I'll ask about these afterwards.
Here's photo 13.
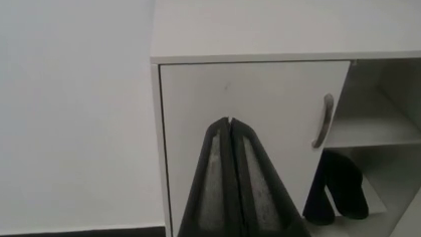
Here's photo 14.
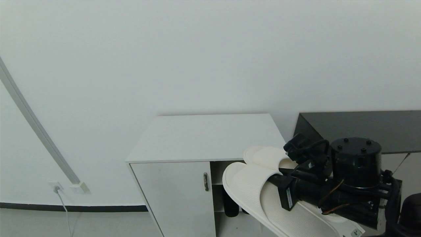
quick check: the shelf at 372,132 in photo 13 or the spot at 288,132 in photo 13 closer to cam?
the spot at 288,132 in photo 13

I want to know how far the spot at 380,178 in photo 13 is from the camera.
about 82.5 centimeters

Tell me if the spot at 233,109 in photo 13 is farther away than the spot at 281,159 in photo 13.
no

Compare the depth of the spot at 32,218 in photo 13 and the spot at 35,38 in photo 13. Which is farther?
the spot at 32,218 in photo 13

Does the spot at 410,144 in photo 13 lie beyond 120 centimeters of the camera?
no

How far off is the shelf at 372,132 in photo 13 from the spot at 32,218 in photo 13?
about 98.5 centimeters

